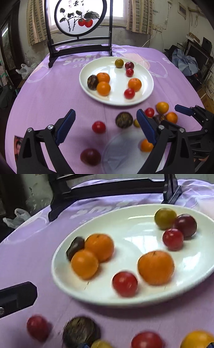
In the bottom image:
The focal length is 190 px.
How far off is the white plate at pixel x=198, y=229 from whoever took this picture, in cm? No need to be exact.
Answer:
approximately 29 cm
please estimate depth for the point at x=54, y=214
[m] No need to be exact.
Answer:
approximately 0.58 m
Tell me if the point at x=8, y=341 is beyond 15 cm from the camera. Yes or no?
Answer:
yes
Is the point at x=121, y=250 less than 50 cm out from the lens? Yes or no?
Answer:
yes
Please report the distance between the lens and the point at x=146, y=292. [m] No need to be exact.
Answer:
approximately 0.23 m
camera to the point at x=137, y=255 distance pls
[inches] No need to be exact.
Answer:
approximately 12 in
